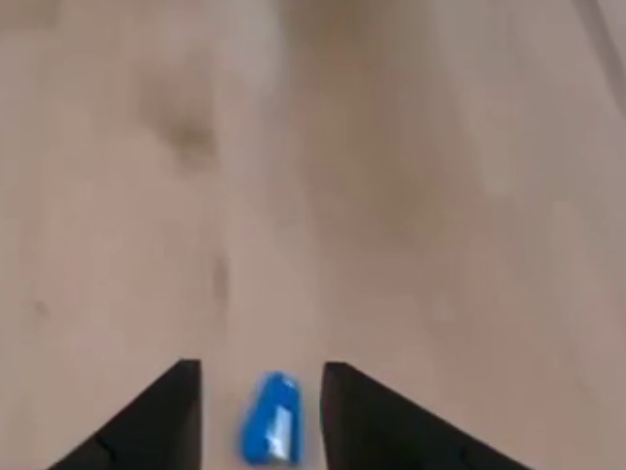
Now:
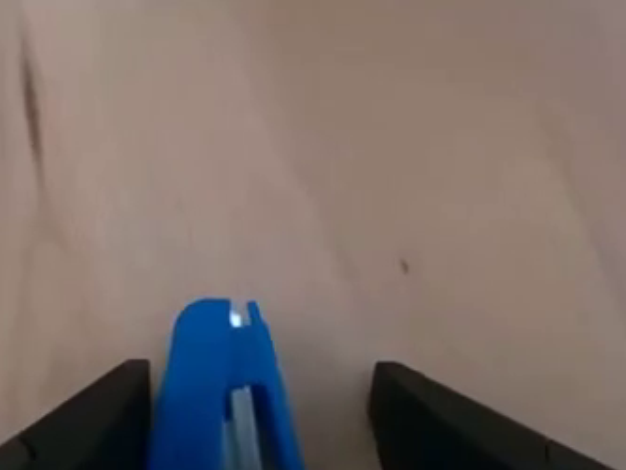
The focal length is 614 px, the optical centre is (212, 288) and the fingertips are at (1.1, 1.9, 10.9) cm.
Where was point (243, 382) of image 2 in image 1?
[284, 405]
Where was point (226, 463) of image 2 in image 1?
[268, 429]
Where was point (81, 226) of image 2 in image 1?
[236, 332]
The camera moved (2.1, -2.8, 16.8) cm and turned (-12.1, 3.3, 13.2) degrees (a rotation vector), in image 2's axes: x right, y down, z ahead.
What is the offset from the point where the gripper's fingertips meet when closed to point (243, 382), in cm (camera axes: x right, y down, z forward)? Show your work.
In image 1: (284, 405)
Lens distortion: small
Corrected for the turn = (284, 405) rotated by (12.1, -3.3, -13.2) degrees = (257, 260)
Disparity in y = 260 - 382 = -122 px
Pixels from centre = 260 - 288 = -28 px
Depth = (focal length * move down - pixels from centre * move ahead) / disparity = (614 * (-2.8) - (-28) * 16.8) / (-122) = (-1719.2 - (-470.4)) / (-122) = -1248.8 / (-122) = 10.2 cm
Right of the camera = (x - centre x) * depth / focal length = (243 - 212) * 10.2 / 614 = 0.5 cm
Down from the camera = (y - centre y) * depth / focal length = (382 - 288) * 10.2 / 614 = 1.6 cm
Offset = (right, down, depth) - fingertips = (0.5, 1.6, 10.2) - (1.1, 1.9, 10.9) = (-0.6, -0.3, -0.7) cm
If I closed now, would that point be between the fingertips? yes
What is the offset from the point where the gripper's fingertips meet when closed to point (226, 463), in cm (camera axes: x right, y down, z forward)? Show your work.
In image 1: (268, 429)
Lens distortion: small
Corrected for the turn = (268, 429) rotated by (12.1, -3.3, -13.2) degrees = (247, 286)
Disparity in y = 286 - 463 = -177 px
Pixels from centre = 286 - 288 = -2 px
Depth = (focal length * move down - pixels from centre * move ahead) / disparity = (614 * (-2.8) - (-2) * 16.8) / (-177) = (-1719.2 - (-33.6)) / (-177) = -1685.6 / (-177) = 9.5 cm
Right of the camera = (x - centre x) * depth / focal length = (226 - 212) * 9.5 / 614 = 0.2 cm
Down from the camera = (y - centre y) * depth / focal length = (463 - 288) * 9.5 / 614 = 2.7 cm
Offset = (right, down, depth) - fingertips = (0.2, 2.7, 9.5) - (1.1, 1.9, 10.9) = (-0.9, 0.8, -1.4) cm
If I closed now, would that point be between the fingertips? yes
